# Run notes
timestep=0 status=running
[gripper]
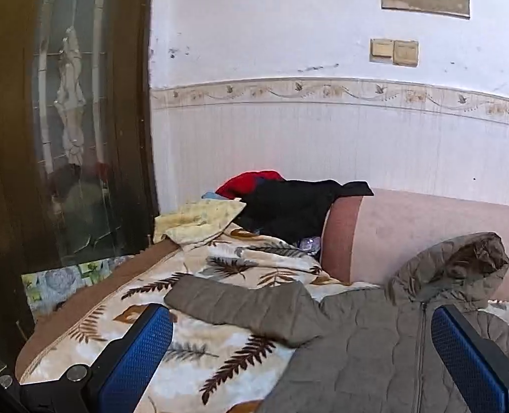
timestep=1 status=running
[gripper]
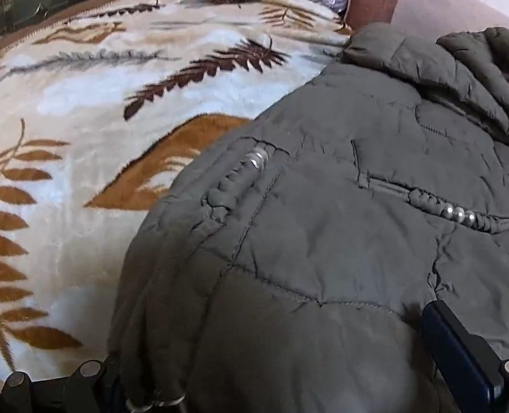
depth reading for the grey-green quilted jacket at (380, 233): 13.2 centimeters
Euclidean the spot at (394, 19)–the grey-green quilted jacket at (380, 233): 60.6 centimeters
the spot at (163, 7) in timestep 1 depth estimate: 49.7 centimeters
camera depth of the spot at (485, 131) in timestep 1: 25.6 centimeters
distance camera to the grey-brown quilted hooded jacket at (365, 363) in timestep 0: 51.5 centimeters
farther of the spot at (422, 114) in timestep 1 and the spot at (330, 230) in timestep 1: the spot at (422, 114) in timestep 1
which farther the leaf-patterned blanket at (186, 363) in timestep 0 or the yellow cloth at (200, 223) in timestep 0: the yellow cloth
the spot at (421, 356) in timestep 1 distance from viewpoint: 8.3 centimeters
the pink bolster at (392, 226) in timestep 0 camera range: 83.3 centimeters
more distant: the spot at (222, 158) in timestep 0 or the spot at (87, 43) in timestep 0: the spot at (222, 158) in timestep 0
